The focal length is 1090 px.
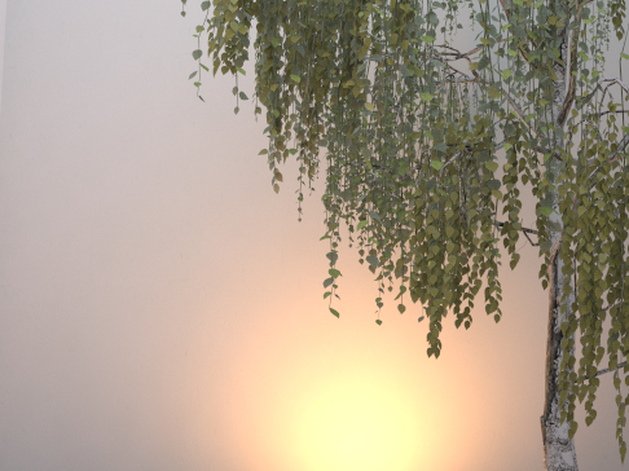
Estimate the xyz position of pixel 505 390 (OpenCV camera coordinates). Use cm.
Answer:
(67, 54, 377)

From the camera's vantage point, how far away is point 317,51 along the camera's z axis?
2664mm

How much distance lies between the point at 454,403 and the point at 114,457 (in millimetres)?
1332

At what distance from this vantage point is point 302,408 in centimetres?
406

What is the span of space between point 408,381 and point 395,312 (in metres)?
0.25

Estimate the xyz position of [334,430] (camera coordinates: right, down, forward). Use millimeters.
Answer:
(93, 703, 4000)

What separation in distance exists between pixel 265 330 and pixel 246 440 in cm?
40

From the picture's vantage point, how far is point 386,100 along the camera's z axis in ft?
10.6

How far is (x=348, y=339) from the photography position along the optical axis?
4.01 m

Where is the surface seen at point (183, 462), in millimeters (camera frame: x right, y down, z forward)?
(-450, 839, 4218)

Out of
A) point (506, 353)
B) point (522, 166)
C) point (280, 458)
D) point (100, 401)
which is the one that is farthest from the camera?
point (100, 401)

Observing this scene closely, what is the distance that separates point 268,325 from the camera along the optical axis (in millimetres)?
4144

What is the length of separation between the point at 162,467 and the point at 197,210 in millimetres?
964

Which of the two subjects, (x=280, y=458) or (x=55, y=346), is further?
(x=55, y=346)

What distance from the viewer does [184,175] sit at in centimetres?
435

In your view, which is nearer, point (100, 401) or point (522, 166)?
point (522, 166)

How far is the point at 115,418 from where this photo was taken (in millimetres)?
4346

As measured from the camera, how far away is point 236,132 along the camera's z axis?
428 cm

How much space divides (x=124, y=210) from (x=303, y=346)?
0.92m

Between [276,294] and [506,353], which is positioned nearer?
[506,353]

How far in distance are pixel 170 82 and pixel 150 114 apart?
15 centimetres

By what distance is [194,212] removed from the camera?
170 inches

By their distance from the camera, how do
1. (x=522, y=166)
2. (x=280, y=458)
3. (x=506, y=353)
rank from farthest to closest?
(x=280, y=458), (x=506, y=353), (x=522, y=166)
